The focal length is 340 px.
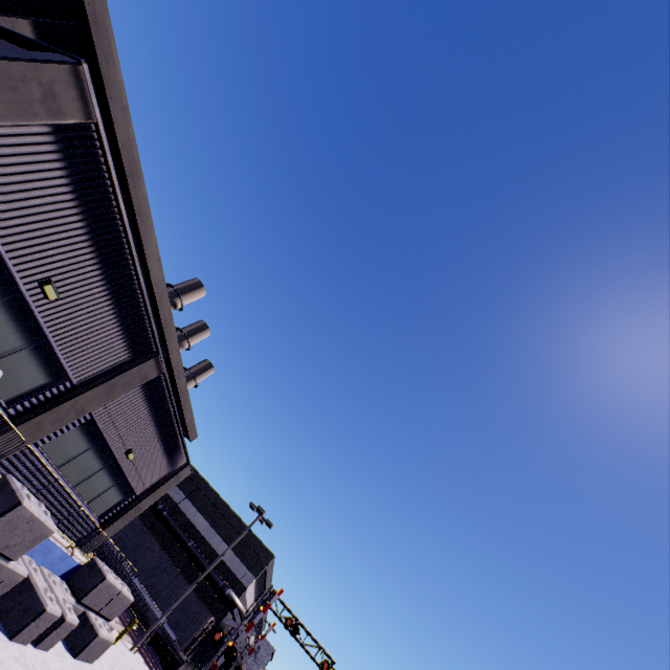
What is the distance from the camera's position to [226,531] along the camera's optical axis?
113 ft

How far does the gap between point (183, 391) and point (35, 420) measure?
16.3m

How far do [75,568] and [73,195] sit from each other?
1263cm

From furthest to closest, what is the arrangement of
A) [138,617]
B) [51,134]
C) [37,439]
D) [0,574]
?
[138,617]
[37,439]
[0,574]
[51,134]

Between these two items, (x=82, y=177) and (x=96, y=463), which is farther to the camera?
(x=96, y=463)

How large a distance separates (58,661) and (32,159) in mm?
13582

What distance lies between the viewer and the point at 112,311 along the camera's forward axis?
32.0 feet

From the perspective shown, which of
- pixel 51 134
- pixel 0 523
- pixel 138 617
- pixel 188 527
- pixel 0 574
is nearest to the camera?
pixel 51 134

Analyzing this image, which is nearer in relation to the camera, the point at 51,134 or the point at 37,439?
the point at 51,134

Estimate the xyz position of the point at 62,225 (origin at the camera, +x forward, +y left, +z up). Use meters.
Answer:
(7.72, 6.29, 2.52)

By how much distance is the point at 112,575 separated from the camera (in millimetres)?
12852

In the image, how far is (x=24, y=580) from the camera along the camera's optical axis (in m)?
8.94

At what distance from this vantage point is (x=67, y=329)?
355 inches

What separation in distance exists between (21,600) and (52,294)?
7944 millimetres

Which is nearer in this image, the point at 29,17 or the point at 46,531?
the point at 46,531

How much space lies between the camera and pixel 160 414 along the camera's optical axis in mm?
13672

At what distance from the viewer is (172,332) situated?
70.4 ft

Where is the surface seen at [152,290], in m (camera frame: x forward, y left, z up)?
(19.02, 10.37, 2.53)

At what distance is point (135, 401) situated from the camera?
12.3 m

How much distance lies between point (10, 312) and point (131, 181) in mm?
9687

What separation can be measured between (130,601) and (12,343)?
495 inches

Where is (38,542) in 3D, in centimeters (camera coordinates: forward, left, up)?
(853, 756, -529)

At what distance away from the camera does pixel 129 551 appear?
91.9 ft
